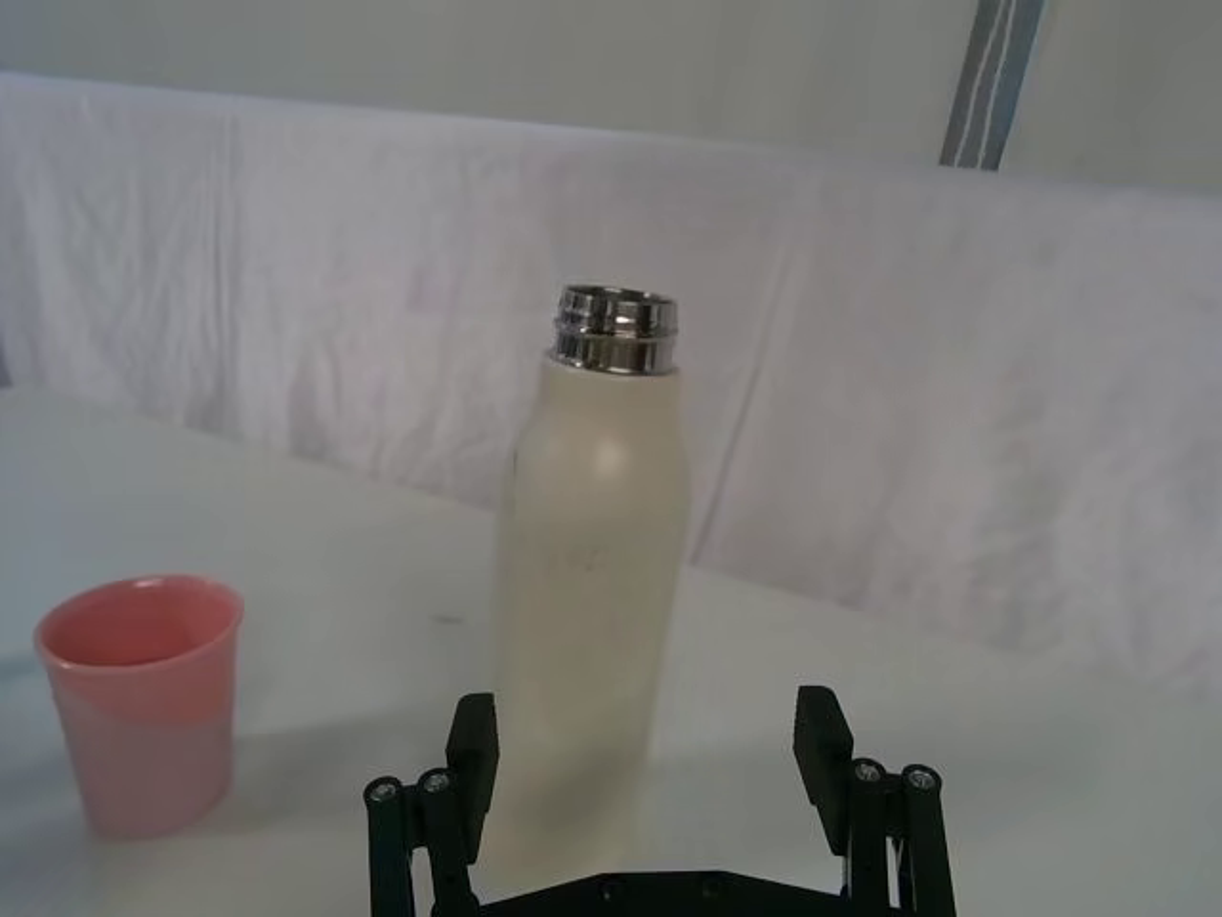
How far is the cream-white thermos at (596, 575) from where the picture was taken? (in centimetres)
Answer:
Approximately 23.7 cm.
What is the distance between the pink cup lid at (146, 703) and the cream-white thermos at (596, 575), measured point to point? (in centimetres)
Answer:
Approximately 17.0 cm.
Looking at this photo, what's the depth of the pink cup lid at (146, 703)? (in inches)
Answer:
Approximately 10.4 in.
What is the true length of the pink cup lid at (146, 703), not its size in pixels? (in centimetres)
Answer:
Approximately 10.0 cm.
